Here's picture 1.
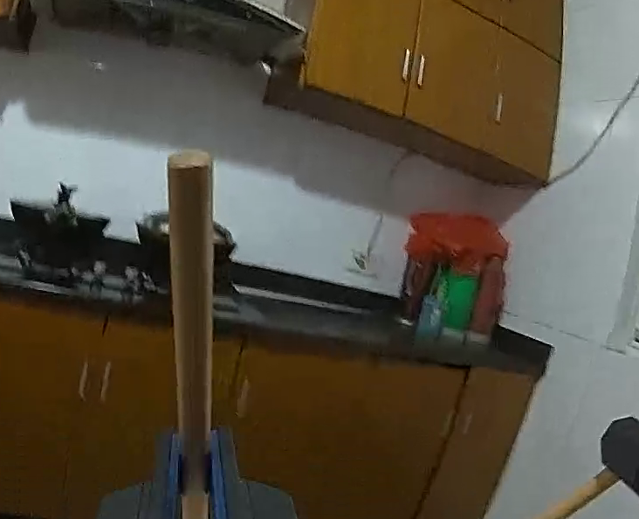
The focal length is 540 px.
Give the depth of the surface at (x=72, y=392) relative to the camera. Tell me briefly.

I'd say 125 cm.

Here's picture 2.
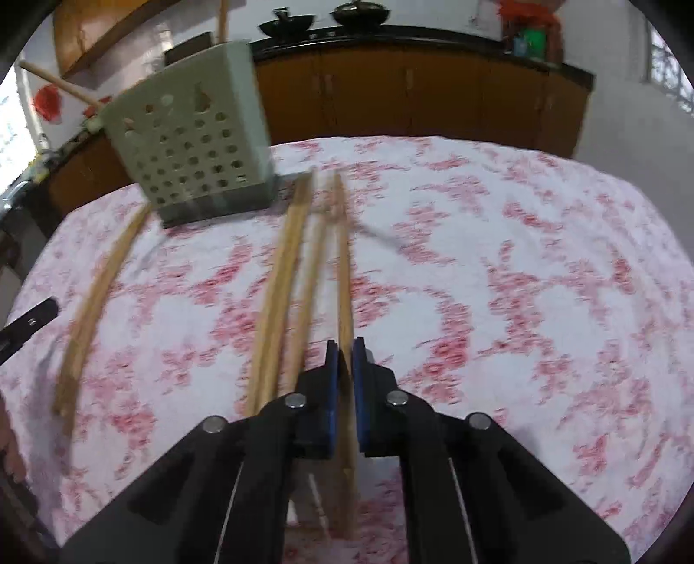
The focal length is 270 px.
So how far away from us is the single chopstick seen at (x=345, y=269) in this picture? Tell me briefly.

16 cm from the camera.

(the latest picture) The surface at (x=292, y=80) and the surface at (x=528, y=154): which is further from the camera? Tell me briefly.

That would be the surface at (x=292, y=80).

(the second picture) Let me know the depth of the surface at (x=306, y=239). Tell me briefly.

I'd estimate 18 cm.

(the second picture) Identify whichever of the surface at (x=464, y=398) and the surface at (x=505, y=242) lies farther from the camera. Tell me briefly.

The more distant is the surface at (x=505, y=242).

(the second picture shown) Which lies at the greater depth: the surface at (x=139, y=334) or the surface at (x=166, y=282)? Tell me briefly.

Looks like the surface at (x=166, y=282).

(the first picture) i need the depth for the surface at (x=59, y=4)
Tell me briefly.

Somewhere near 142 cm.

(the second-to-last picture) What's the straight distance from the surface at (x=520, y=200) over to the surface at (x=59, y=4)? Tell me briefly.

My estimate is 189 cm.

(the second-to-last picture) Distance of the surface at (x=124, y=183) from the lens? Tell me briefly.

177 cm, roughly.

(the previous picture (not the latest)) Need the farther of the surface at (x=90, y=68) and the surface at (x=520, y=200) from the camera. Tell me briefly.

the surface at (x=520, y=200)

